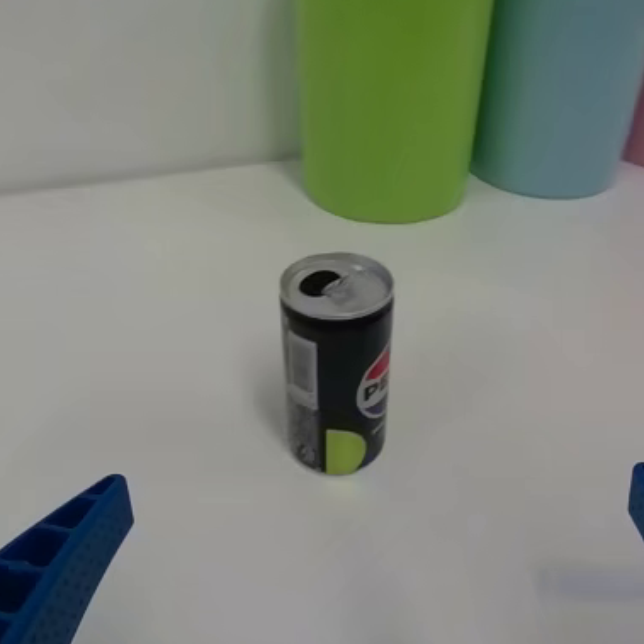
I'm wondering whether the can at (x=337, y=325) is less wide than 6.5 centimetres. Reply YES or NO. YES
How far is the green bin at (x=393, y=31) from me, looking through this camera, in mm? 472 millimetres
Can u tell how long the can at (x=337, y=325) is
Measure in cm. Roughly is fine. 11 centimetres
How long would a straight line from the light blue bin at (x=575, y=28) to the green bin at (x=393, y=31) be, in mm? 155 millimetres
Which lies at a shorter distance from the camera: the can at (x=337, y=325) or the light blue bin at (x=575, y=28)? the can
